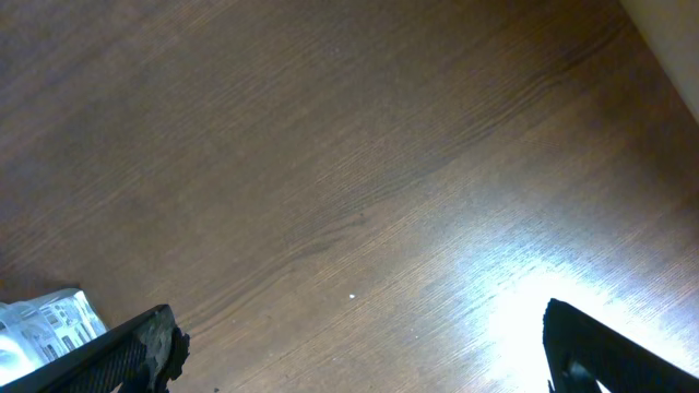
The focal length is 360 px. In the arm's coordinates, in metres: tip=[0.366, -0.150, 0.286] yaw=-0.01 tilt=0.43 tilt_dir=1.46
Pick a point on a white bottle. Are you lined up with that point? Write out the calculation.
White bottle: at (51, 323)
Where the gripper would land: (335, 228)
Error right in the image ≈ -0.267 m
Error up in the image ≈ -0.088 m
Image right, in the arm's axes = (cos(yaw), sin(yaw)) = (cos(-0.01), sin(-0.01)) = (1.000, -0.010)
Image up, in the arm's axes = (-sin(yaw), cos(yaw)) = (0.010, 1.000)
Move = error right × image right + error up × image up = -0.267 × (1.000, -0.010) + (-0.088) × (0.010, 1.000) = (-0.268, -0.085) m
Target = tip + move = (0.366, -0.150) + (-0.268, -0.085) = (0.098, -0.235) m
Distance to move = √((-0.268)² + (-0.085)²) = 0.281 m
Lined up (within 0.02 m)? 0.281 ≥ 0.02, so no
